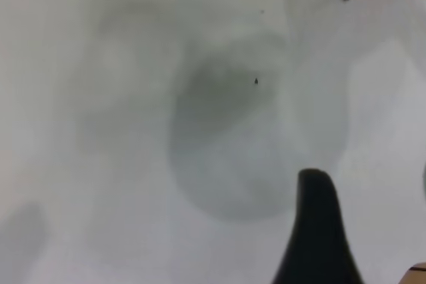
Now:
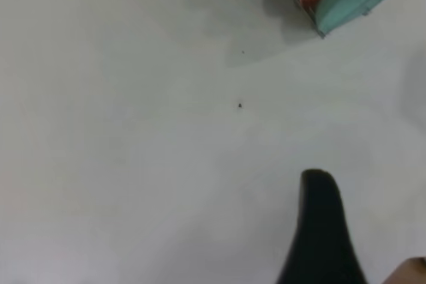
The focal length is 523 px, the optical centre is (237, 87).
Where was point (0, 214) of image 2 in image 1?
out of view
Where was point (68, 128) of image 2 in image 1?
[38, 100]
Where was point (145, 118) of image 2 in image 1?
[144, 91]
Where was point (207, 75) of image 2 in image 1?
[219, 36]
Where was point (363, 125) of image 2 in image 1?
[377, 110]
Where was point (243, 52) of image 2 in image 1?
[260, 9]
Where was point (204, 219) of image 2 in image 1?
[213, 229]
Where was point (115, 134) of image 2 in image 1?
[104, 111]
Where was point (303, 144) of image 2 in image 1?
[320, 131]
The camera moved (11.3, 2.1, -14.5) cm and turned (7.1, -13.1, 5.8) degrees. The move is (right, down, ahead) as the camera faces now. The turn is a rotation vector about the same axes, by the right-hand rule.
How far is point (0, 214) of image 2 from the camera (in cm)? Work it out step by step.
In image 1: out of view, so can't triangulate
Depth by eye ≈ 43.7 cm
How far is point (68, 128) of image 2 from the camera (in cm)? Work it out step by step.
In image 1: (38, 100)
Lens distortion: small
With the camera's turn undone = (38, 100) rotated by (-7.1, 13.1, -5.8) degrees = (170, 176)
Parallax in x = 170 - 68 = 102 px
Pixels from centre = 170 - 237 = -67 px
Depth = (focal length * move right - pixels from centre * move ahead) / parallax = (523 * 11.3 - (-67) * (-14.5)) / 102 = (5909.9 - 971.5) / 102 = 4938.4 / 102 = 48.4 cm
